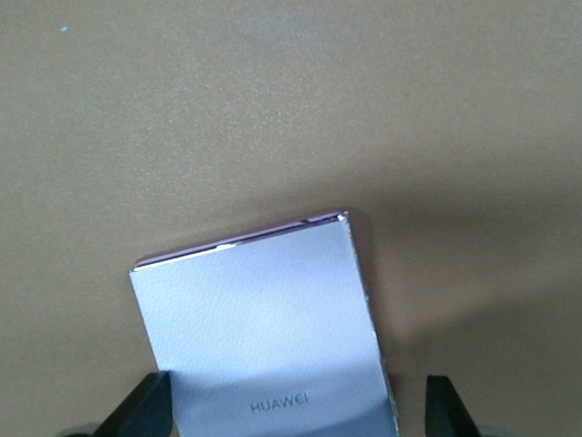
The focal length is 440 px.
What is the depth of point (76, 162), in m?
0.155
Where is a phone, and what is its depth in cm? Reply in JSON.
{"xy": [267, 351], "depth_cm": 14.7}
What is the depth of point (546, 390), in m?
0.161
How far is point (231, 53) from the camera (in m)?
0.149
